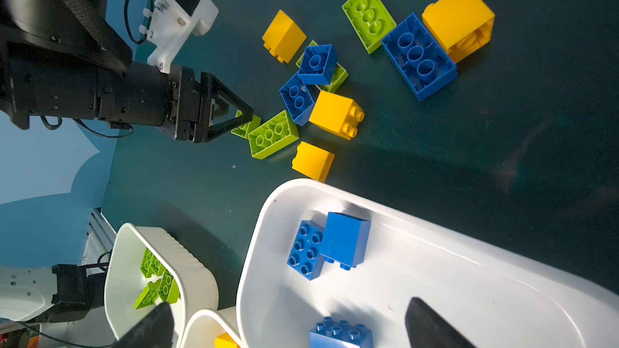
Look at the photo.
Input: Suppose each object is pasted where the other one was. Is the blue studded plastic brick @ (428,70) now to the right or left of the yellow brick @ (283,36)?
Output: Left.
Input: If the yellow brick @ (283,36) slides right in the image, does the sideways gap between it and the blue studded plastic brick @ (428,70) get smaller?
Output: Yes.
